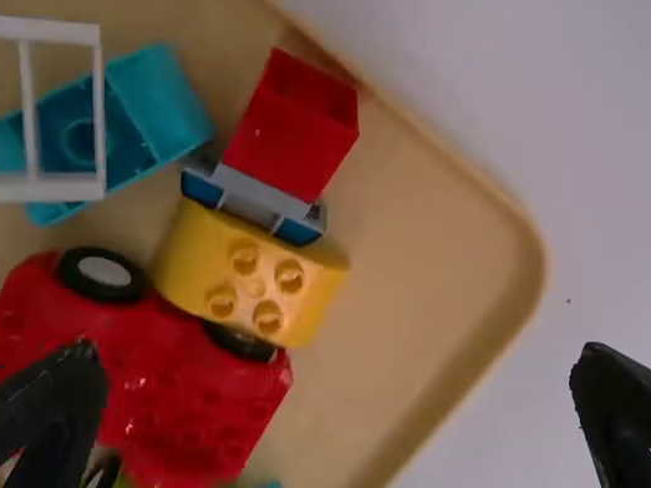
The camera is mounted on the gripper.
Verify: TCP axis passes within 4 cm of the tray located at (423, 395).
no
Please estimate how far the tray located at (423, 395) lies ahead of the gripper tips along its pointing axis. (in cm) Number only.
7.8
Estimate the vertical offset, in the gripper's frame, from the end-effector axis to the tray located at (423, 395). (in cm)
9.6 down
